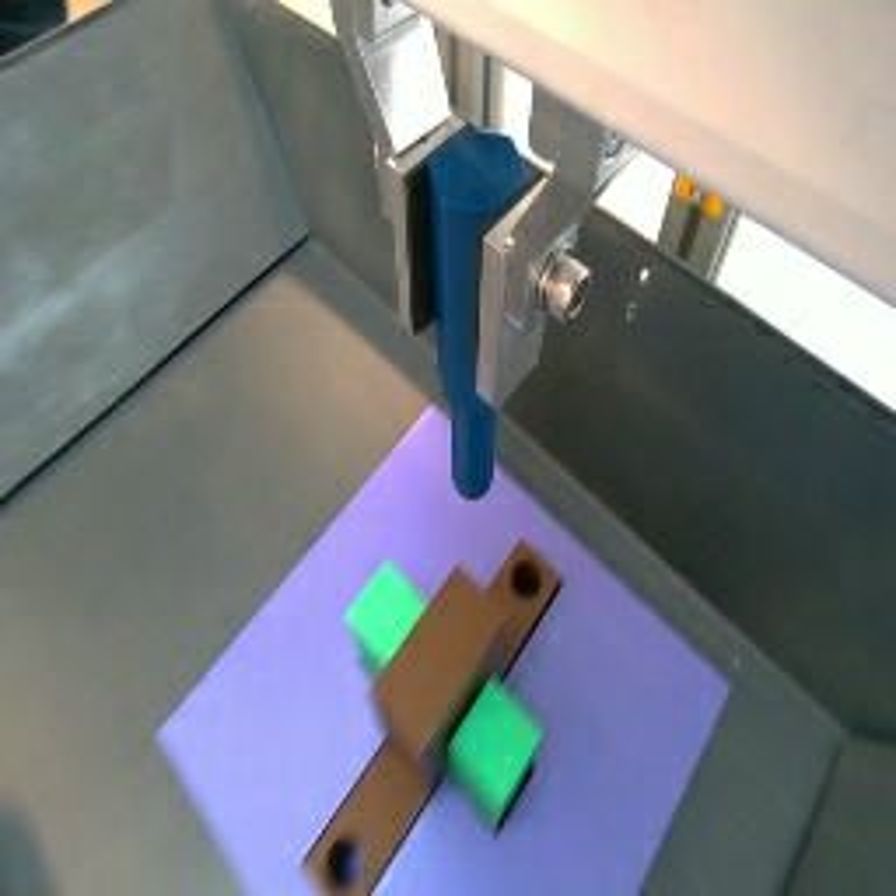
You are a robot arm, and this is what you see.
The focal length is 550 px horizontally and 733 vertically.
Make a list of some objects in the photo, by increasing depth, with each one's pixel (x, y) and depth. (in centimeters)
1. brown block with holes: [432, 680], 23.3 cm
2. green block: [491, 754], 24.2 cm
3. green block: [386, 607], 27.5 cm
4. brown block with holes: [386, 799], 27.6 cm
5. purple square board: [281, 726], 30.4 cm
6. brown block with holes: [526, 586], 34.2 cm

